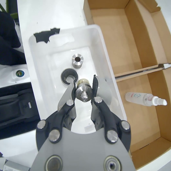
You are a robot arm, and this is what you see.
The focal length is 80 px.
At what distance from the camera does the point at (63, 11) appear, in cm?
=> about 29.4 cm
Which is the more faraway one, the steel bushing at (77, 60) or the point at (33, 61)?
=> the steel bushing at (77, 60)
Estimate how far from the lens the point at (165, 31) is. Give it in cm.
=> about 34.9 cm
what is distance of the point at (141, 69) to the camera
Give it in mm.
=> about 254 mm
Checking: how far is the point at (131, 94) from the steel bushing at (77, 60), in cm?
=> about 22.7 cm
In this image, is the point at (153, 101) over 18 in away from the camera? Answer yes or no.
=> no
